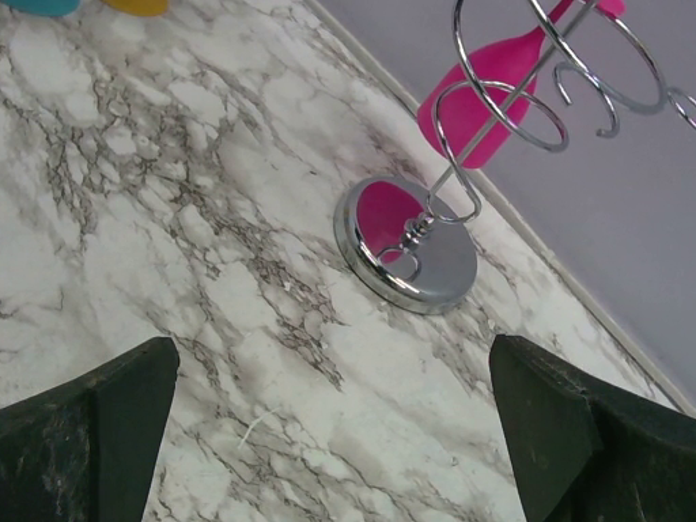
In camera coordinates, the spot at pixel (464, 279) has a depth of 49.1 cm.
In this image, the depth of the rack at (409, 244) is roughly 48.0 cm.
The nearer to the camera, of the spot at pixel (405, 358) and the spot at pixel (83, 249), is the spot at pixel (83, 249).
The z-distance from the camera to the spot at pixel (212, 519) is 30.0 cm.
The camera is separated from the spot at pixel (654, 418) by 8.4 cm.
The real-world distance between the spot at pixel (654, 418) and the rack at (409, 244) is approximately 39.8 cm.
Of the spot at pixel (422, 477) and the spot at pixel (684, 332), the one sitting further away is the spot at pixel (684, 332).
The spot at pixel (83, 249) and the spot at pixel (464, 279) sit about 31.4 cm from each other.
